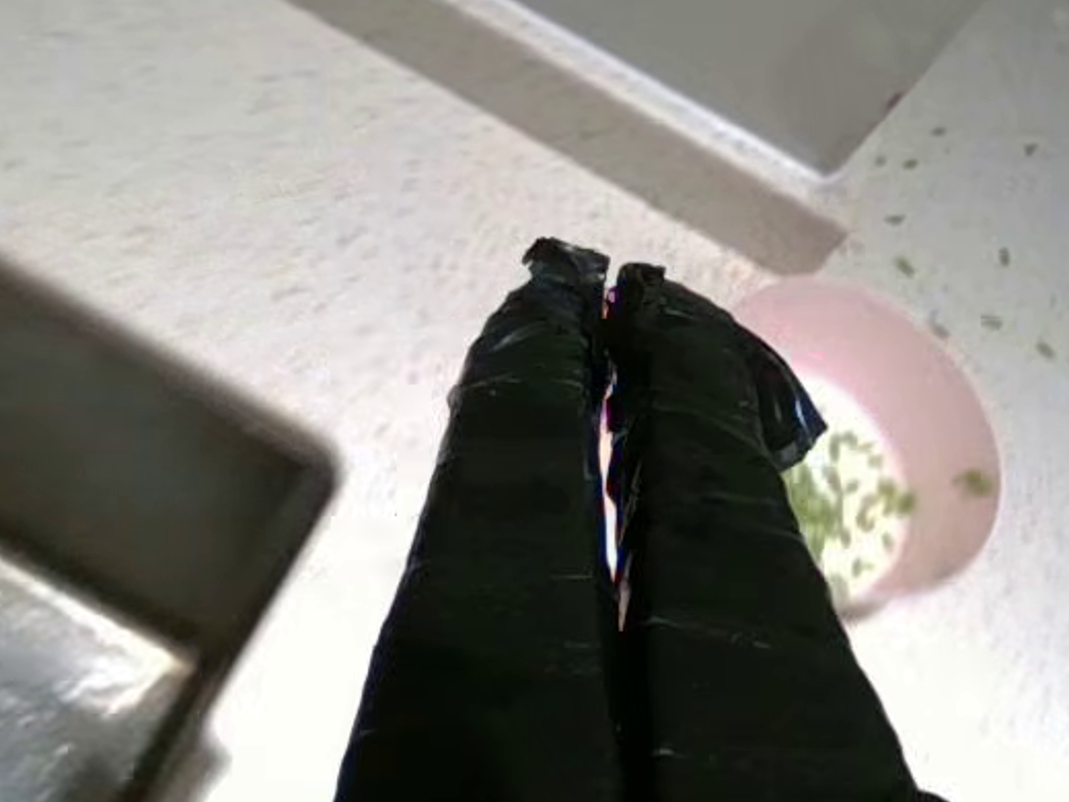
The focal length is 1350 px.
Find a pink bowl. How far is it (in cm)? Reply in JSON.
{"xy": [841, 332], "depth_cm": 51.0}
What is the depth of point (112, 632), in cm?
60.7
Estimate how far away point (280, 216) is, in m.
0.48
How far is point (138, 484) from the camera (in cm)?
51.1
